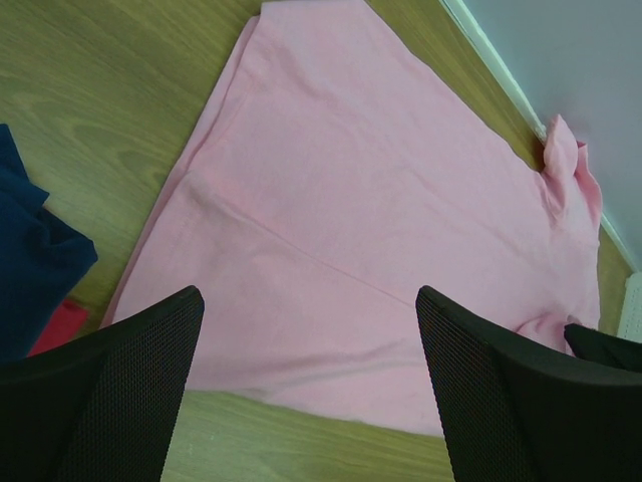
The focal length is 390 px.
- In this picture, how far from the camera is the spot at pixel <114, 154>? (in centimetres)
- 24cm.
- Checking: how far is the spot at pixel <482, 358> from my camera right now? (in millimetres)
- Its depth is about 88mm.
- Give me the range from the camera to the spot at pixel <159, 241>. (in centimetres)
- Approximately 25cm.
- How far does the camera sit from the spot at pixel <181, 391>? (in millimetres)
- The depth is 128mm.
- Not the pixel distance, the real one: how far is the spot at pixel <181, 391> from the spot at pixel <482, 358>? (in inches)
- Roughly 4in in a straight line.
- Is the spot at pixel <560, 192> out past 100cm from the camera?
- No.
